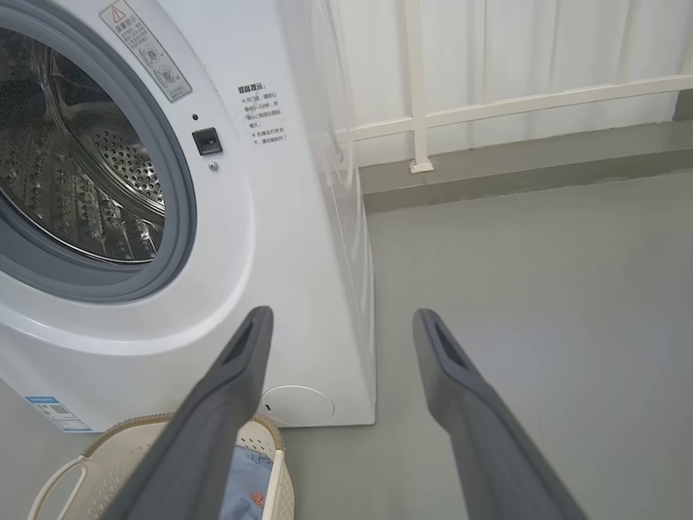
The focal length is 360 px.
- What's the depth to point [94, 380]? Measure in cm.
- About 48.7cm.
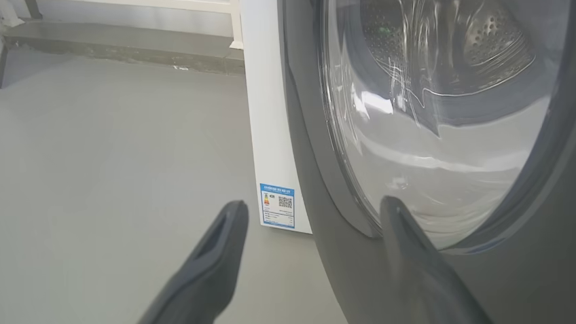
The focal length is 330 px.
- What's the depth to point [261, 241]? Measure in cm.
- About 66.3cm.
